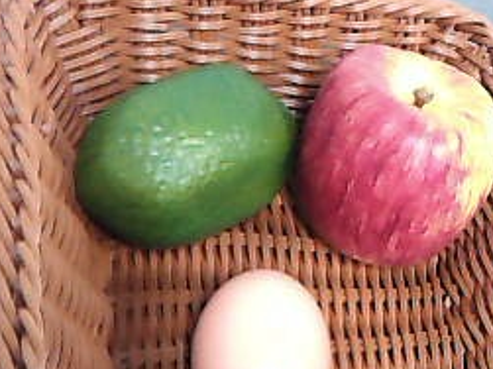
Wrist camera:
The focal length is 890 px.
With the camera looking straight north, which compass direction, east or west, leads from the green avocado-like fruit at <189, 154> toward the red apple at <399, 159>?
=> east
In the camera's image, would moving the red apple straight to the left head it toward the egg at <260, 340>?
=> yes
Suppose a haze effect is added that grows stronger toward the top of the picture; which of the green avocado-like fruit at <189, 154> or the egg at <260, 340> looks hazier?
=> the green avocado-like fruit
